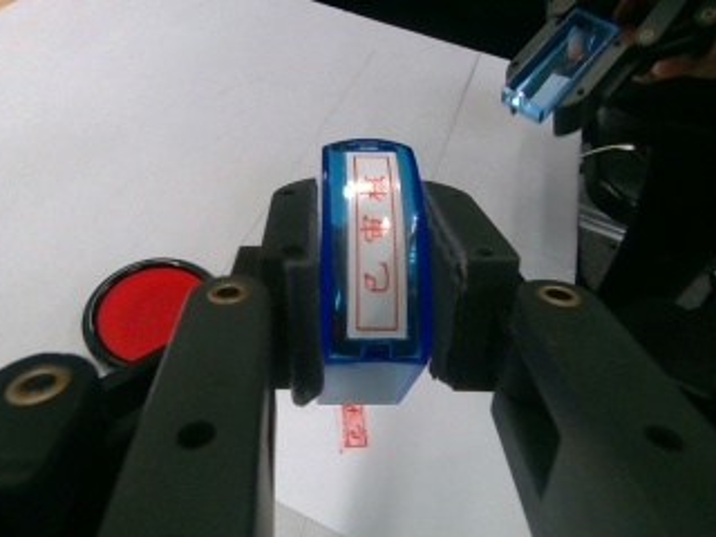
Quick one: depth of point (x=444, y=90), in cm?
43.5cm

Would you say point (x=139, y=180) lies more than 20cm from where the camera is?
Yes

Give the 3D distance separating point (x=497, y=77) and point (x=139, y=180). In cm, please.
34.1cm

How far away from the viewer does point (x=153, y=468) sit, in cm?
4.7cm

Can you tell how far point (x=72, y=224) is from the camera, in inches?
10.7in

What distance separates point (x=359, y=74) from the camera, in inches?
16.7in

